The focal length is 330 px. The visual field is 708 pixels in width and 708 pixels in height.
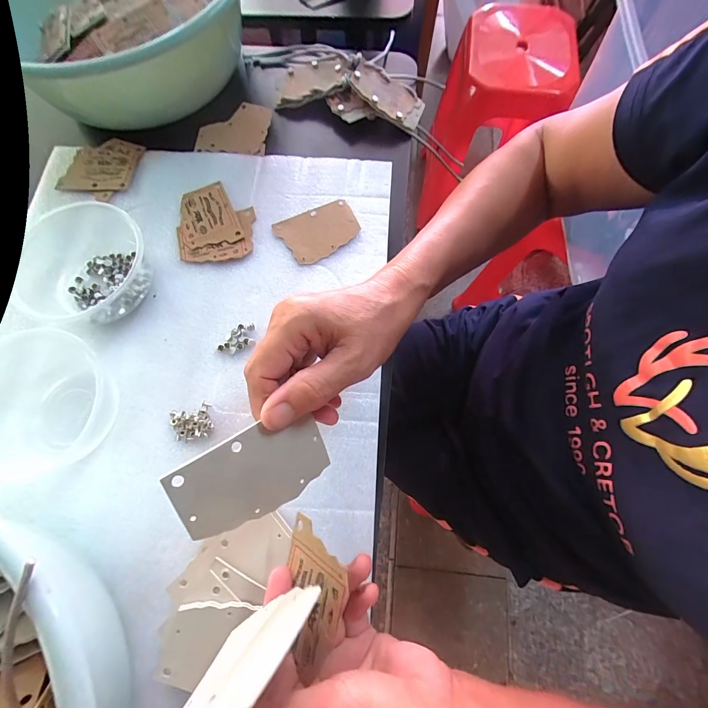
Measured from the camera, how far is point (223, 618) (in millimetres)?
220

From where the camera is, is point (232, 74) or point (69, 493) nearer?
point (69, 493)

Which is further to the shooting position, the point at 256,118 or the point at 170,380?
the point at 256,118

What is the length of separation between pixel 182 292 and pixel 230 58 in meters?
0.308

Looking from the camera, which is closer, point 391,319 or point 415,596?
point 391,319

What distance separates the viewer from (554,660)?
0.833 meters

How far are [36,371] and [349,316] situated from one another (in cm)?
28.9

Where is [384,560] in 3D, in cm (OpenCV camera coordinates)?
(8.4, 56.6, 91.4)

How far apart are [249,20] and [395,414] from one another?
0.610 meters

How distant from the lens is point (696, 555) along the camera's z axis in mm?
164

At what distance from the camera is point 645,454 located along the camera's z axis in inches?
7.68

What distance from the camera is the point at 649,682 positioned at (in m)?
0.809

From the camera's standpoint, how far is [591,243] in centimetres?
60.5

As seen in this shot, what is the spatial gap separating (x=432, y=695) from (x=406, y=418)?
294 mm

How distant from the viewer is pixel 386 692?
0.533ft

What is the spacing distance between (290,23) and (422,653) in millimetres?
716

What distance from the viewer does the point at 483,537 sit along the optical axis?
0.412 m

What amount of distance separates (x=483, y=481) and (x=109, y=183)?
0.521 m

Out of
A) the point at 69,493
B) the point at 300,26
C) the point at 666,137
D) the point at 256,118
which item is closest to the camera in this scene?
the point at 666,137

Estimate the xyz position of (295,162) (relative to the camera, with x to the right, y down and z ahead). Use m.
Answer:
(-0.063, -0.206, 0.359)

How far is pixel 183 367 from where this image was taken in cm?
29.2

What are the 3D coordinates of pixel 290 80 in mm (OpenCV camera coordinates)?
(-76, -328, 401)

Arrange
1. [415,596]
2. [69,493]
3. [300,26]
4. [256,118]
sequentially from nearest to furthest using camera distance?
[69,493] < [256,118] < [300,26] < [415,596]
